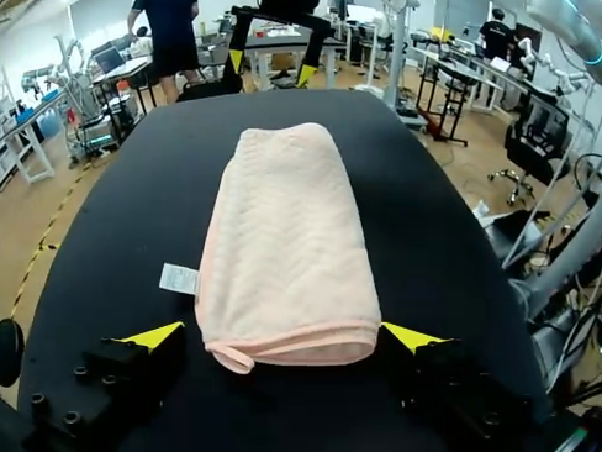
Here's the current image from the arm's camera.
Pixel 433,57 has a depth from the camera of 64.5 inches.
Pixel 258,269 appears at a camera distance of 9.2 inches.
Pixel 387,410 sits 7.1 inches from the camera.
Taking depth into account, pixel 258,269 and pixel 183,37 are 78.7 inches apart.
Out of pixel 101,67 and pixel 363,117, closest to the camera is pixel 363,117.
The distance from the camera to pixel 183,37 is 54.9 inches.
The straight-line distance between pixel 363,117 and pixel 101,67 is 80.7 inches.
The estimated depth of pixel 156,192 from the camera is 14.5 inches.
